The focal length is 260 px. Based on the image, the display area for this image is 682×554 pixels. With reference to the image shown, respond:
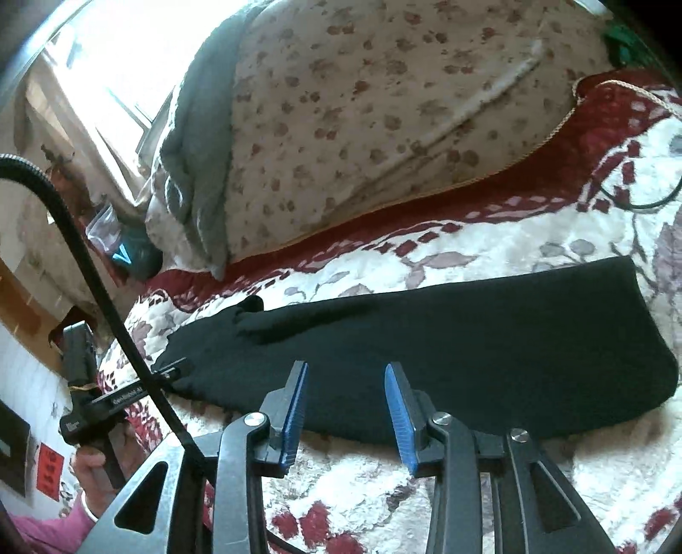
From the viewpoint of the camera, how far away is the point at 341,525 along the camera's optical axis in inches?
4.80

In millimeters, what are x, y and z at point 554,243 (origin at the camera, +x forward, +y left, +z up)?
(176, -190, 53)

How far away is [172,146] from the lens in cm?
49.3

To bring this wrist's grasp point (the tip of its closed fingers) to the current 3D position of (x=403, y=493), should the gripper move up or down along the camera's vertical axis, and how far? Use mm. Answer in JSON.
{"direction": "down", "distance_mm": 75}

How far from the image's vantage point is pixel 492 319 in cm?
15.1

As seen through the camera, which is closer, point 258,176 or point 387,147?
point 387,147

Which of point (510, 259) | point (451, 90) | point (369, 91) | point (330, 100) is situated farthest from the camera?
point (330, 100)

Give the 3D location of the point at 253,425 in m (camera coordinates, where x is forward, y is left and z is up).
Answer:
(0.076, 0.029, -0.040)

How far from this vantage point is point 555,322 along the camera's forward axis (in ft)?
0.405

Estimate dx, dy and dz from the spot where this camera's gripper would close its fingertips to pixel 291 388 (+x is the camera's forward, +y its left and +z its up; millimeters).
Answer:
(-30, 22, 2)

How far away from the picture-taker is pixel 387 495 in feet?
0.403

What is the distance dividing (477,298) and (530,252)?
3.33 inches

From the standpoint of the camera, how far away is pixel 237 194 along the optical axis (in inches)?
21.21

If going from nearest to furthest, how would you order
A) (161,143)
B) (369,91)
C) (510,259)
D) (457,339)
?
(457,339) → (510,259) → (369,91) → (161,143)

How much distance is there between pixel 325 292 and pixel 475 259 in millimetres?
167

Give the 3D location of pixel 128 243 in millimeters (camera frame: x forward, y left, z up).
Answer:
(883, 992, 269)

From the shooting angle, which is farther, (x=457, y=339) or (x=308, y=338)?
(x=308, y=338)

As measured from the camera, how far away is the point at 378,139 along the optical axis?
35.1 cm

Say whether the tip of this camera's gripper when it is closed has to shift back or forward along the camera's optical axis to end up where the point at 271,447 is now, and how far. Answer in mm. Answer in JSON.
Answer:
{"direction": "back", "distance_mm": 58}

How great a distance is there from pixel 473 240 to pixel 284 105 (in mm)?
439

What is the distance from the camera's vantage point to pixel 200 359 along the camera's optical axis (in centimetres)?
32.1

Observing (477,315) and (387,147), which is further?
(387,147)

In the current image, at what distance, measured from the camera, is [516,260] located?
0.613ft

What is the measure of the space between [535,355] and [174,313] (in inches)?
31.57

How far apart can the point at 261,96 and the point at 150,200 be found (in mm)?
757

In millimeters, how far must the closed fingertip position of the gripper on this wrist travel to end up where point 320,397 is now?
57

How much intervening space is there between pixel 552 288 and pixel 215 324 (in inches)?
15.39
